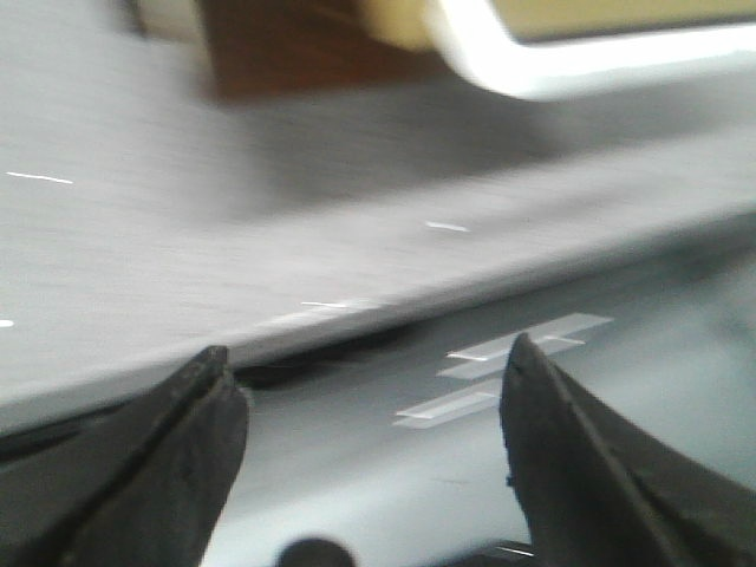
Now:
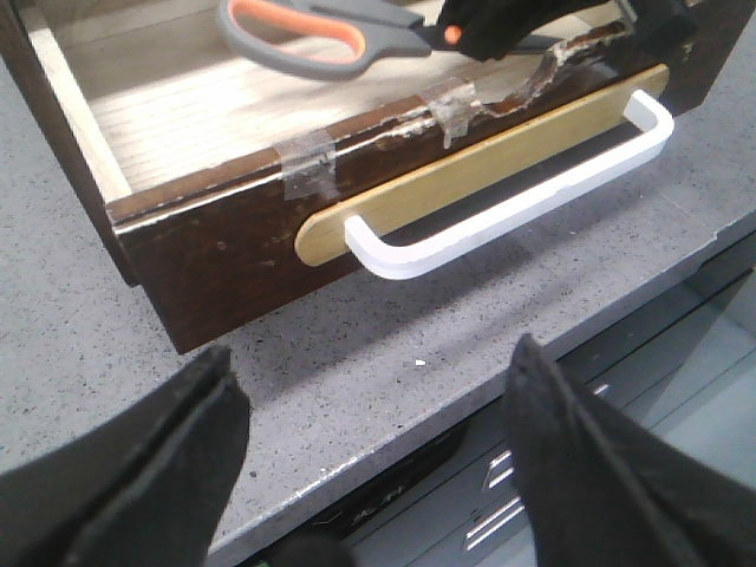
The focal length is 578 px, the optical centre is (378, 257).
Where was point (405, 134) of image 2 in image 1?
out of view
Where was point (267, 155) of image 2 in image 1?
out of view
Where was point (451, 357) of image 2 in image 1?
[470, 229]
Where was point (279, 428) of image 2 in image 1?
[269, 246]
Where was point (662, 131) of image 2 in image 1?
out of view
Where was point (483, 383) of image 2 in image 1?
[497, 265]
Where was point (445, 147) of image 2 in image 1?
out of view
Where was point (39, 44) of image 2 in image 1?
out of view
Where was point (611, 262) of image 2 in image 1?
[662, 183]
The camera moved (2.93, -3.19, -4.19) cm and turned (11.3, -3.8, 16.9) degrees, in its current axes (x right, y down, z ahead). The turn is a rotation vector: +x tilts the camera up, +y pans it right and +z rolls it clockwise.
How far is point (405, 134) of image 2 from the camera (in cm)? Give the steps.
In image 1: out of view, so can't triangulate
Depth by eye: about 21.1 cm
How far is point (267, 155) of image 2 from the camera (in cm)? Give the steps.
In image 1: out of view, so can't triangulate
Depth by eye: about 19.2 cm
